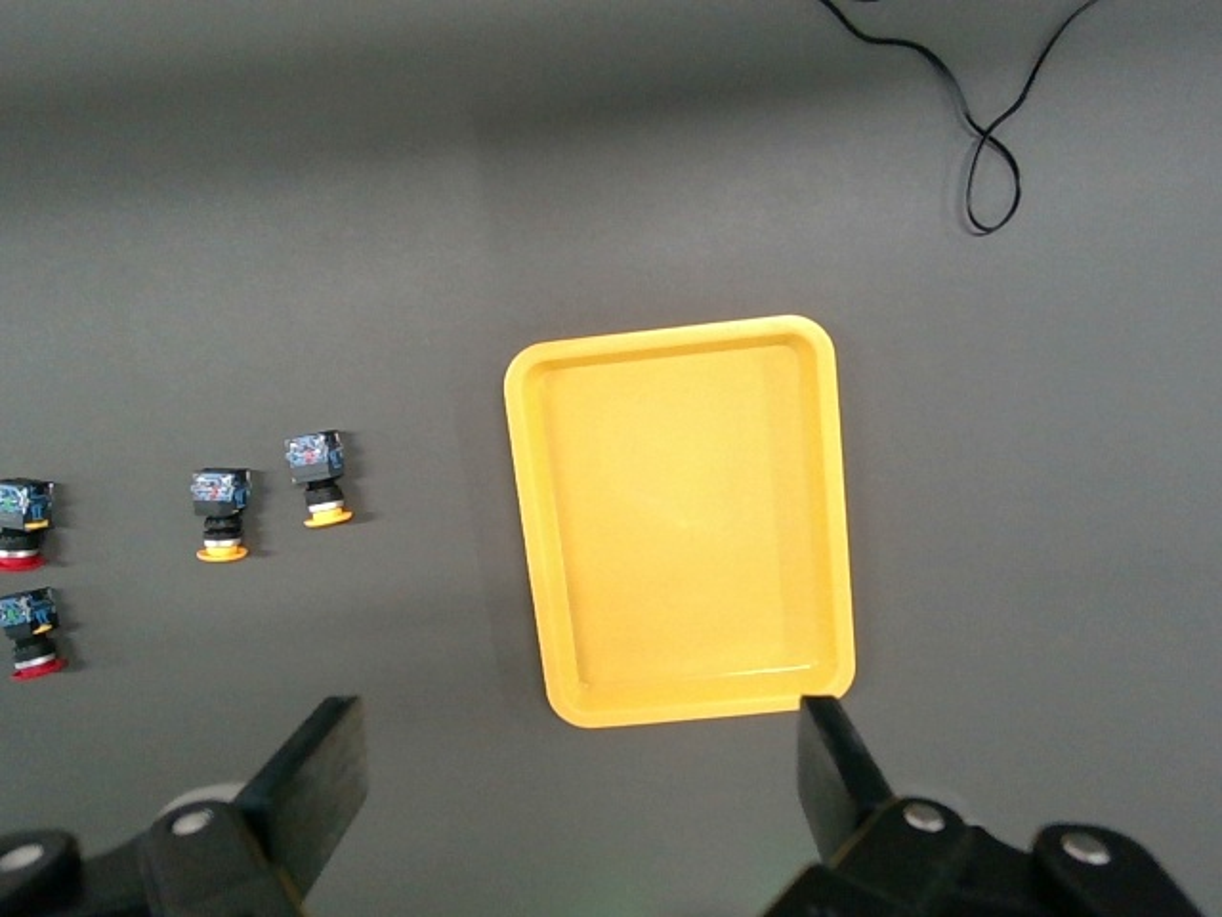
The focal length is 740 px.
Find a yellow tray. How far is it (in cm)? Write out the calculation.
Position in the image: (676, 449)
Edges: (665, 330), (704, 717)
Apparent size = √((704 - 665)² + (717 - 330)²) = 389 px
Actual size ≈ 33.6 cm
Depth = focal length × actual size / apparent size = 740 × 33.6 / 389 = 63.9 cm
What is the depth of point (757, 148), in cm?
58.6
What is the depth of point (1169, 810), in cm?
66.3
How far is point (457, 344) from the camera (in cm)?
62.4
